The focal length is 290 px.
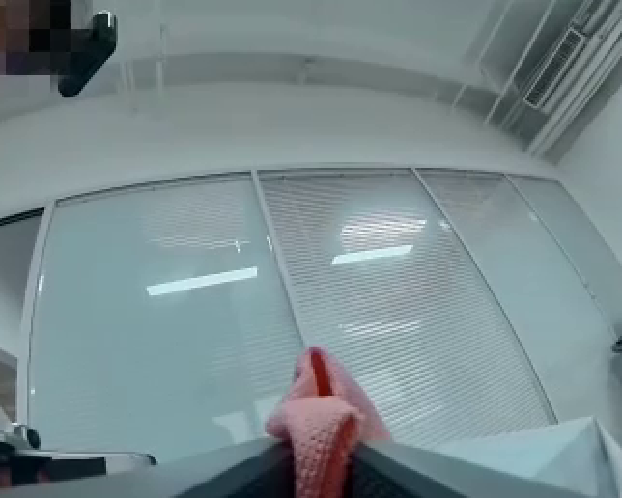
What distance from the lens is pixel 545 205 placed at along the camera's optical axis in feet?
7.42

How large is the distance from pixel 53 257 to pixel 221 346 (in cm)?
90.7

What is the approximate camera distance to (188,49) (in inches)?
72.76

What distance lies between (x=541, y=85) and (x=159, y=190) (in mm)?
3509

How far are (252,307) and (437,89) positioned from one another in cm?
295.3

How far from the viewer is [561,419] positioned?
1.05 m

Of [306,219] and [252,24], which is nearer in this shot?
[306,219]

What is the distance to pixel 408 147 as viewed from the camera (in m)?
2.14

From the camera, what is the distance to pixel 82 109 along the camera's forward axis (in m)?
1.76

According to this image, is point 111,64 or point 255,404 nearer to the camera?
point 255,404

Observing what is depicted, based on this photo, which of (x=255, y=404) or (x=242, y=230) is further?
(x=242, y=230)

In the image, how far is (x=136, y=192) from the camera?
1394 millimetres

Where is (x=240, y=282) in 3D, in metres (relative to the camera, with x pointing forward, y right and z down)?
(1.203, -0.298, 0.139)

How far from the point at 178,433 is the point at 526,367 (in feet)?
5.31

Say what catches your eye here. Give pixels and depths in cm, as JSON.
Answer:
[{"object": "pink cloth", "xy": [315, 464], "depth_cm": 7.8}]

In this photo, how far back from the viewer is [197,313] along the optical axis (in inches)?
42.59

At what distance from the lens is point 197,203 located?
1420 mm

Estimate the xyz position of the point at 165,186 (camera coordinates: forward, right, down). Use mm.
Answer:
(1455, -765, -344)
